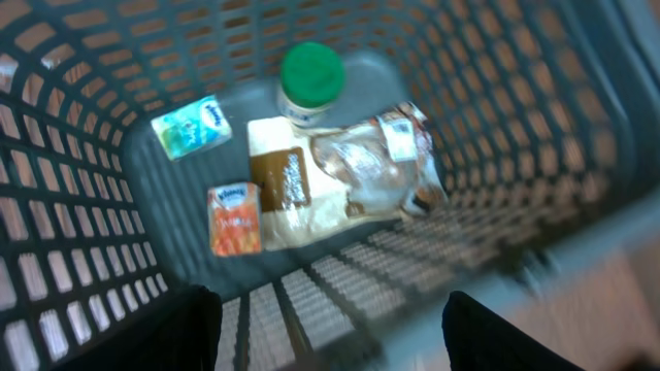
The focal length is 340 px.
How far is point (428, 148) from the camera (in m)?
0.424
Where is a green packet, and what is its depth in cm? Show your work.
Location: (193, 128)
Edge pixels: (161, 142), (223, 116)
Apparent size = √((223 - 161)² + (142 - 116)²) = 67 px
Real size ≈ 7.2 cm
Distance = focal length × real size / apparent size = 340 × 7.2 / 67 = 36.5 cm
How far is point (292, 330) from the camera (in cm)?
21.6
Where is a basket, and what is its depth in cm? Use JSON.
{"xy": [526, 72], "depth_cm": 29.0}
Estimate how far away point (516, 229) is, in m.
0.238
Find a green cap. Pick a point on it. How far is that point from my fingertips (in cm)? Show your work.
Where the fingertips would meet: pixel (327, 305), depth ≈ 9.5 cm
Green cap: pixel (312, 68), depth ≈ 34.3 cm
Ahead = object depth - fingertip depth = 34.3 - 9.5 = 24.8 cm
Right of the fingertips ≈ -1.8 cm
Down from the fingertips ≈ -15.5 cm
Distance = √(ahead² + right² + down²) = √(24.8² + (-1.8)² + (-15.5)²) = 29.3 cm
